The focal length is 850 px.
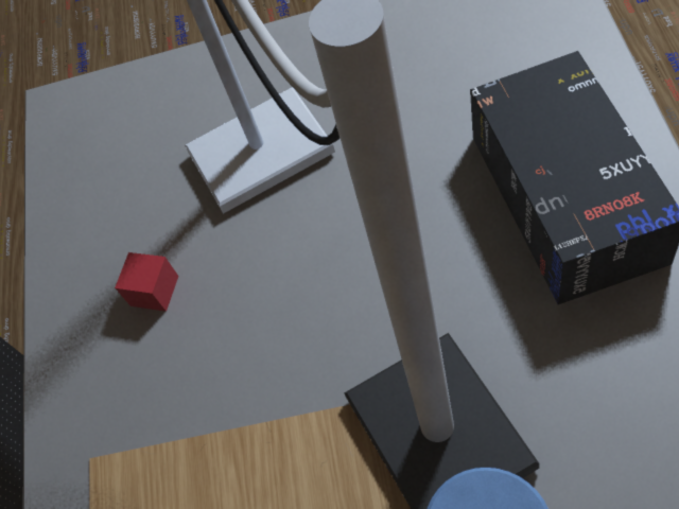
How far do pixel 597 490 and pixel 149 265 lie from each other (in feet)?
1.18

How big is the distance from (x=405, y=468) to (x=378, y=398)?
52mm

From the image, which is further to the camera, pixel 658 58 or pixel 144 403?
pixel 658 58

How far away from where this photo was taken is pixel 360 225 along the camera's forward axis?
2.237ft

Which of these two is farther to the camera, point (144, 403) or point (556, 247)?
point (144, 403)

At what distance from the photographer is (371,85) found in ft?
0.86

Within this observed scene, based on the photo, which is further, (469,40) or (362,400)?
(469,40)

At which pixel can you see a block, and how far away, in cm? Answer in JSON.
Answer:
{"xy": [146, 281], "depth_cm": 65.1}

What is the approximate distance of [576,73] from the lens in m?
0.64

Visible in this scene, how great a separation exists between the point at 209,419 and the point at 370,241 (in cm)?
31.8

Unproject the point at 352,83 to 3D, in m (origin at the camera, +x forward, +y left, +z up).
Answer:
(0.259, -0.004, 0.052)

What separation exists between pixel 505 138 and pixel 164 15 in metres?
1.59

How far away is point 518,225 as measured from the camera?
0.65 m

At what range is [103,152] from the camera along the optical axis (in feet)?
2.52

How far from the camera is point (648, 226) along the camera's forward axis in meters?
0.57

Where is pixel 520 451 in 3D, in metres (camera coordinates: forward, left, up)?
(0.556, -0.117, -0.127)

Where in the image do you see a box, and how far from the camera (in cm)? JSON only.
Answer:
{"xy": [574, 178], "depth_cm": 59.6}

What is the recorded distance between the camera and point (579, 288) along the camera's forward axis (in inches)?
23.90

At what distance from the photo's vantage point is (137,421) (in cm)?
63.0
